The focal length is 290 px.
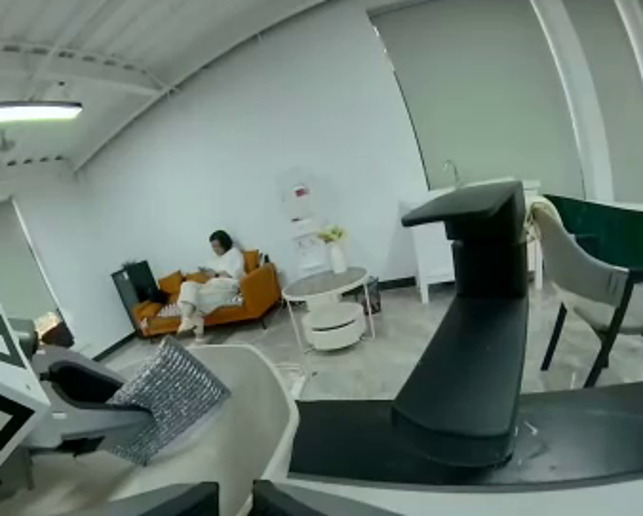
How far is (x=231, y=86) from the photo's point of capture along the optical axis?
106.60 inches

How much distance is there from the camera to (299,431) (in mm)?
249

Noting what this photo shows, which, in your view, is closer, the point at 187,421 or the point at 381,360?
the point at 187,421

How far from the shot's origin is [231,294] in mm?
2599

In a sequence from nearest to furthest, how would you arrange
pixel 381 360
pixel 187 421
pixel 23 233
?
pixel 187 421 → pixel 381 360 → pixel 23 233

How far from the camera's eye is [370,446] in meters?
0.217

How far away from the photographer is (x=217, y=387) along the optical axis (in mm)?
236

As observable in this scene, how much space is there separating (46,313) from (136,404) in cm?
388.2

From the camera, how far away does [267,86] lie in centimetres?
266.1

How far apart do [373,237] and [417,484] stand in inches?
105.43

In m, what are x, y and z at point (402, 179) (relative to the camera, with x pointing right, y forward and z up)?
(0.706, 2.655, 0.682)

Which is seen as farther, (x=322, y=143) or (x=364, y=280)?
(x=322, y=143)

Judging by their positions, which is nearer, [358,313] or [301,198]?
[358,313]

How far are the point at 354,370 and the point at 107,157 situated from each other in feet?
12.440

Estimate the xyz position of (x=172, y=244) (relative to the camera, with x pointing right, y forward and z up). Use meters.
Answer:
(-1.749, 3.189, 0.230)

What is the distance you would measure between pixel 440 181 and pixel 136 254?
353.5cm

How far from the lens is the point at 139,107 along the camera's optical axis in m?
2.744

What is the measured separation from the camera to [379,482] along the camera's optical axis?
180 mm

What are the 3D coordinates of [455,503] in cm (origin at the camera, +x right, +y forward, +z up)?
(10.8, 15.7, -15.8)

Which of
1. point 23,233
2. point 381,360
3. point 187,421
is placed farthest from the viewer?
point 23,233

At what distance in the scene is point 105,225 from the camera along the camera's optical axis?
10.823ft

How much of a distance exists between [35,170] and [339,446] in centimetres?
449.9

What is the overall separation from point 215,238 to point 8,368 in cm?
289.6
